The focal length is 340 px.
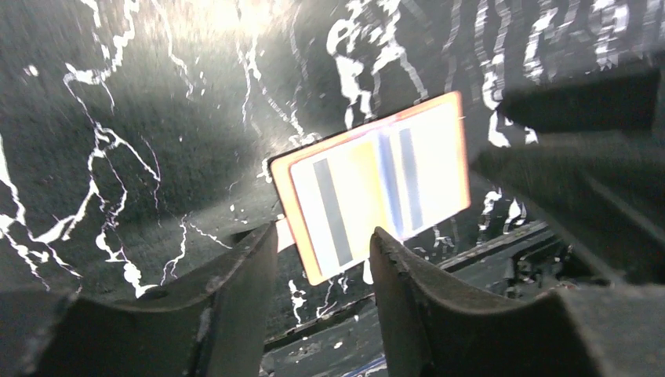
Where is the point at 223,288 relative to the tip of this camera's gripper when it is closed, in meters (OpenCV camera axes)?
(-0.022, 0.005, -0.068)

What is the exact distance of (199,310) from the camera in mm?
65

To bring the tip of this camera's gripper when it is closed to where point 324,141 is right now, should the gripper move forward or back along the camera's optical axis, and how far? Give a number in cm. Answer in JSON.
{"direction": "forward", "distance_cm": 8.1}

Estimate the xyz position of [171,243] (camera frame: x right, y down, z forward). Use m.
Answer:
(-0.096, 0.031, 0.208)

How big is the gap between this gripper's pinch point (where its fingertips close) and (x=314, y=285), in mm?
129

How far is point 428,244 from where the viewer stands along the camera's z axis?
1.012ft

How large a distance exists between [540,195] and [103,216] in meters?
0.215

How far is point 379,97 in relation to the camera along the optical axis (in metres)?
0.242

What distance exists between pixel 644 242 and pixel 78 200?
252 millimetres

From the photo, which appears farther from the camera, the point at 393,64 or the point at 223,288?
the point at 393,64

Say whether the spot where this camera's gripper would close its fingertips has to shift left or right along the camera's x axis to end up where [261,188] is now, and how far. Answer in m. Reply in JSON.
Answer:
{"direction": "left", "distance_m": 0.040}

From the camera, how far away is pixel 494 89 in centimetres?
28.8

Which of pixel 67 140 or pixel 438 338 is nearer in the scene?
pixel 438 338

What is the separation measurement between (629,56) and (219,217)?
44.7cm

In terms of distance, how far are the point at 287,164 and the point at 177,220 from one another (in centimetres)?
7.6

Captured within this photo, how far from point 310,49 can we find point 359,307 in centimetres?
21.1

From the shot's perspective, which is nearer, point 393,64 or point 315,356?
point 393,64

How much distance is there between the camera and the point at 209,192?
210 millimetres

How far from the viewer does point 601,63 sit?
1.121 ft

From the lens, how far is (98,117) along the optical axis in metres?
0.174

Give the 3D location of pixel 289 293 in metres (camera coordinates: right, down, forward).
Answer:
(-0.028, 0.077, 0.257)

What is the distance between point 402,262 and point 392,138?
159 millimetres

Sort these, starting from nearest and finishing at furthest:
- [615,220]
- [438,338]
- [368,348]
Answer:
1. [438,338]
2. [615,220]
3. [368,348]

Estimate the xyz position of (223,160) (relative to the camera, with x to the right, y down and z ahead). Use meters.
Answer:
(-0.063, -0.019, 0.208)

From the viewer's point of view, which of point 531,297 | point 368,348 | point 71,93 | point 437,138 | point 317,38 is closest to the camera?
point 71,93

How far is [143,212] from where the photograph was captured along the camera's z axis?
0.196 m

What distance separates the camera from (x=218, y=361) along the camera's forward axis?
0.076 m
